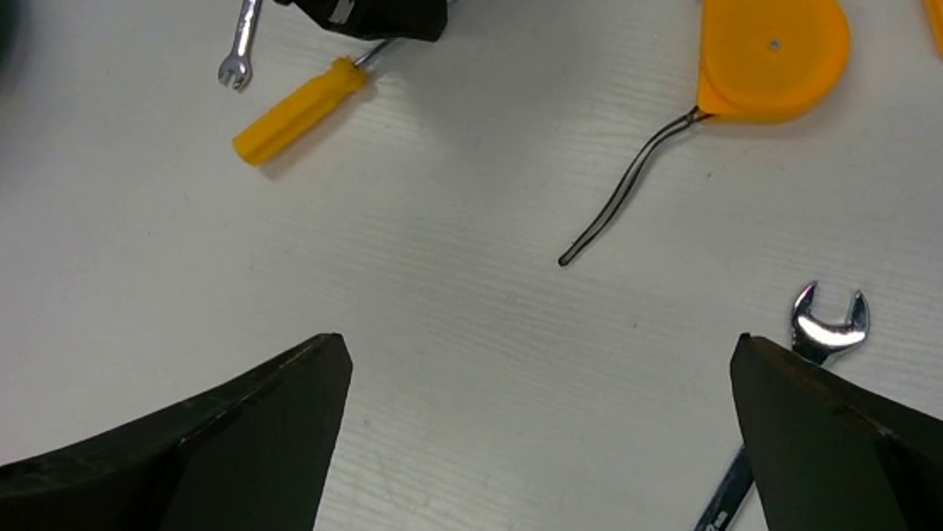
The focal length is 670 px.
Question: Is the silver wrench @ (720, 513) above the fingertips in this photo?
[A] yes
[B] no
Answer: [B] no

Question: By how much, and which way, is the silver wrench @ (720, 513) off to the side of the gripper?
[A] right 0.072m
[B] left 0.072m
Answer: [A] right 0.072m

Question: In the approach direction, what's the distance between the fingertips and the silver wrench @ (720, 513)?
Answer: 0.014m.

